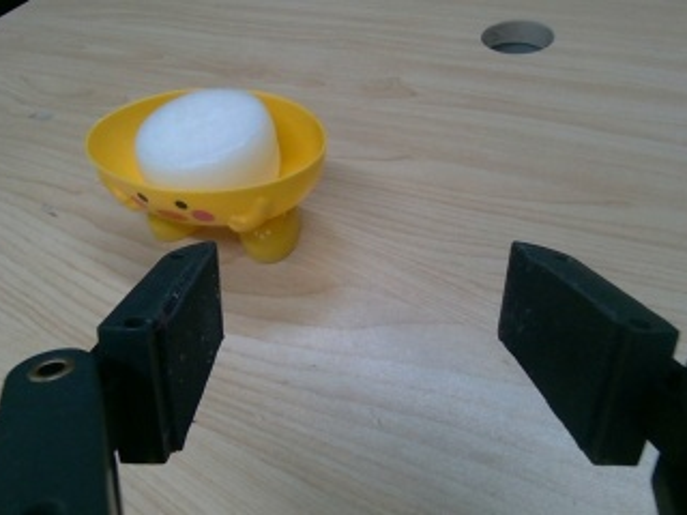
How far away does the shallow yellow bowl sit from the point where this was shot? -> 19.9 cm
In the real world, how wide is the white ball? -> 6.3 cm
